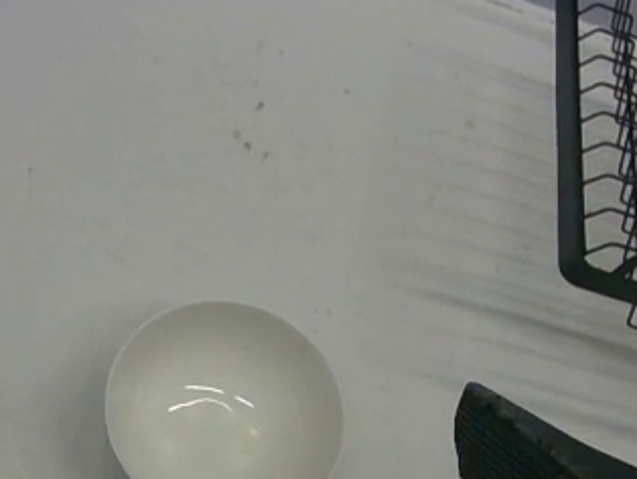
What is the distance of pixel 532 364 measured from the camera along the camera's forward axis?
521 mm

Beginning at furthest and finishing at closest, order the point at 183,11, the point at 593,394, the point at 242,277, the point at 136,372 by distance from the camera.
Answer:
the point at 183,11
the point at 593,394
the point at 242,277
the point at 136,372

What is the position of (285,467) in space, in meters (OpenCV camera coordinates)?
(-0.019, 0.124, 0.422)

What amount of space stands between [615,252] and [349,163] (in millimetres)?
204

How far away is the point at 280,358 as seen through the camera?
43.1 cm

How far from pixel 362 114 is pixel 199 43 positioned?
127 mm

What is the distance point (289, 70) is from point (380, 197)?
0.119 m

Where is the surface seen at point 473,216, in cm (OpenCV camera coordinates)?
(10.7, -1.5, 57.0)

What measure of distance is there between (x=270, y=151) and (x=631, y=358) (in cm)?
28.2

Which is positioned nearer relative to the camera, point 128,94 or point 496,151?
point 128,94

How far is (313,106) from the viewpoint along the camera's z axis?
0.576m

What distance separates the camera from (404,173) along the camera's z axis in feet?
1.872

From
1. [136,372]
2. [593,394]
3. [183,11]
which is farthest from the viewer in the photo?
[183,11]

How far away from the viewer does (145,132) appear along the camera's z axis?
1.701ft

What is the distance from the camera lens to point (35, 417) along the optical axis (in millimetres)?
400

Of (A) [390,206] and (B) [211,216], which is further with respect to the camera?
(A) [390,206]

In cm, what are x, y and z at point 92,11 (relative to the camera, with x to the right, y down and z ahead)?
(-15.9, -15.9, 55.8)

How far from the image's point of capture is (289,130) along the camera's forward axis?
1.826ft

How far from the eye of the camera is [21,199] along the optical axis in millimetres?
464

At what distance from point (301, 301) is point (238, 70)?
0.605 ft

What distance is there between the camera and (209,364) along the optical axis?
17.26 inches

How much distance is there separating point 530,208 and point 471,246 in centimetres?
6.6

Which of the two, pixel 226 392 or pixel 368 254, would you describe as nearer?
pixel 226 392
